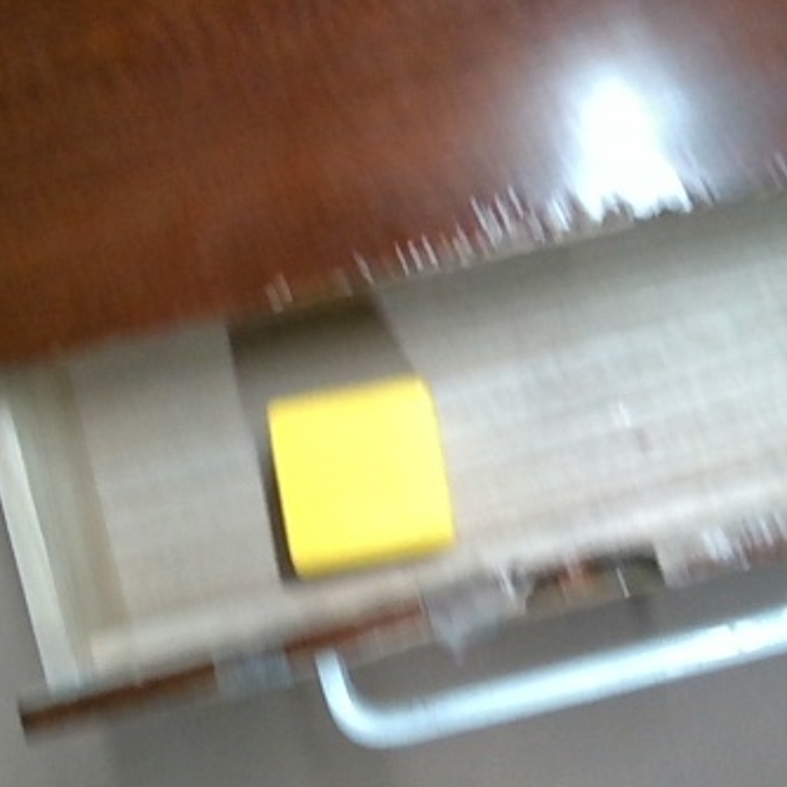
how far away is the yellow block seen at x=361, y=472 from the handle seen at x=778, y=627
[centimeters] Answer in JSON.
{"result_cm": 21.2}
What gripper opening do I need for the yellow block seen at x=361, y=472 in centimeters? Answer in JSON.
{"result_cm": 6.1}
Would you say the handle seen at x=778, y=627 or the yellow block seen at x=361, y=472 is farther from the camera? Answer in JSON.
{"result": "handle"}
